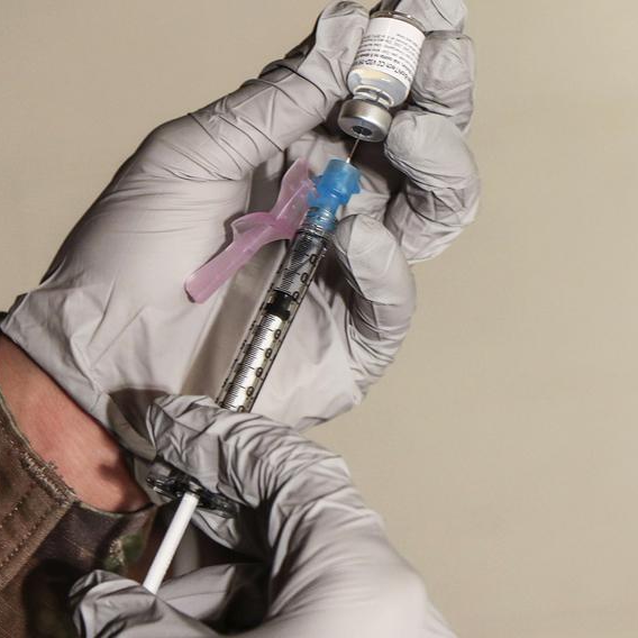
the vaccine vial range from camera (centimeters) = 43
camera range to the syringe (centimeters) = 43
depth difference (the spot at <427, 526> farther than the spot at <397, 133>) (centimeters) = 15
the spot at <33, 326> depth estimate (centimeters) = 47
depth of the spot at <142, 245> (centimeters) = 47
